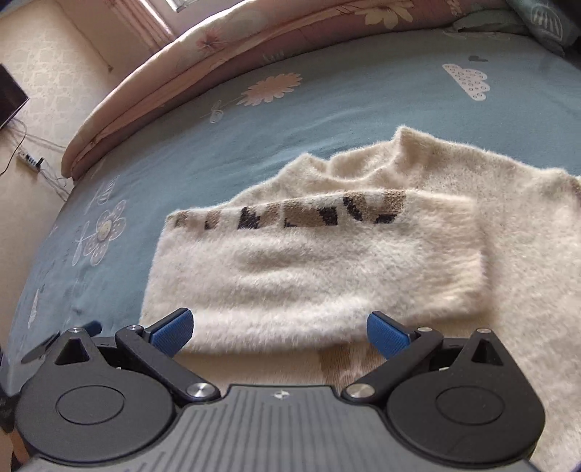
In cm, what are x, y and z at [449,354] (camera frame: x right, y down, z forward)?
(5.8, 3.6, 7.6)

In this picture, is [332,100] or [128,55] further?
[128,55]

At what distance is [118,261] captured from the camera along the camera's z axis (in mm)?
407

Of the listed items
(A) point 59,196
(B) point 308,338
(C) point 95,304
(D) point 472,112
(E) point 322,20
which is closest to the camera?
(B) point 308,338

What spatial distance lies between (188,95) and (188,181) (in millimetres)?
482

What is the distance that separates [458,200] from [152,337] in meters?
0.23

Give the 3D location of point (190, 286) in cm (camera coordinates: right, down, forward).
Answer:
(-9.5, 3.8, 27.4)

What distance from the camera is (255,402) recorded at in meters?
0.05

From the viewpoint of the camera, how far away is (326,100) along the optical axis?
0.39 meters

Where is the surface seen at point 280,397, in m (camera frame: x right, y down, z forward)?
(0.000, 0.033, 0.054)

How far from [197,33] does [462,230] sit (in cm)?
79.3

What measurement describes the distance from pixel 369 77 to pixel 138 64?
7.841 ft

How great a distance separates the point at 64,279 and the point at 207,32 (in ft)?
2.45

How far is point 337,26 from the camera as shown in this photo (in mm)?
501

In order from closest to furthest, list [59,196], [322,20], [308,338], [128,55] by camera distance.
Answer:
1. [308,338]
2. [322,20]
3. [59,196]
4. [128,55]

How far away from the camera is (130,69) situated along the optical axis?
1756 millimetres

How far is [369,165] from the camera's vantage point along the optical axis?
0.844 feet

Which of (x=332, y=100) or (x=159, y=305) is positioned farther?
(x=332, y=100)

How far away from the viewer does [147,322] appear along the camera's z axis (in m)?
0.26

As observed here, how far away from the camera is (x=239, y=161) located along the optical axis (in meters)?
0.40

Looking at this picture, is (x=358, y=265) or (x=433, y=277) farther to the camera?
(x=358, y=265)

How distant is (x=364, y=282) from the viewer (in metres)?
0.20

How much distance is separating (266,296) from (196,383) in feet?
0.56
